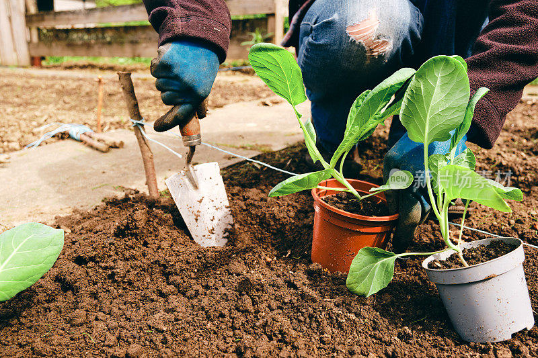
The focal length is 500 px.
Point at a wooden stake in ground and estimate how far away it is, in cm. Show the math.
Pixel: (138, 132)
Edges: (123, 72), (155, 198)
Size in pixels = √((155 − 123)² + (198 − 72)²) = 130 px
Actual size ≈ 20.6 cm
Depth = focal length × actual size ÷ size in pixels = 500 × 20.6 ÷ 130 = 79.2 cm
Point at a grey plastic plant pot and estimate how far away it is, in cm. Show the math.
Pixel: (485, 295)
Edges: (430, 256), (531, 327)
Size in pixels = √((531 − 430)² + (327 − 256)²) = 123 px
Actual size ≈ 13.1 cm
Depth = focal length × actual size ÷ size in pixels = 500 × 13.1 ÷ 123 = 53.3 cm
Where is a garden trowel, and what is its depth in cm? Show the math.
Pixel: (200, 189)
Edges: (179, 106), (211, 244)
Size in pixels = √((211 − 179)² + (244 − 106)²) = 142 px
Actual size ≈ 21.2 cm
Depth = focal length × actual size ÷ size in pixels = 500 × 21.2 ÷ 142 = 74.6 cm
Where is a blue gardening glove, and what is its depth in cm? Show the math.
Pixel: (417, 190)
Edges: (398, 252), (419, 143)
Size in pixels = √((419 − 398)² + (252 − 143)²) = 111 px
Actual size ≈ 13.7 cm
Depth = focal length × actual size ÷ size in pixels = 500 × 13.7 ÷ 111 = 61.7 cm
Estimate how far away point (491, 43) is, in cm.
65.4
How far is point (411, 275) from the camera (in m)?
0.63
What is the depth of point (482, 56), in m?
0.65
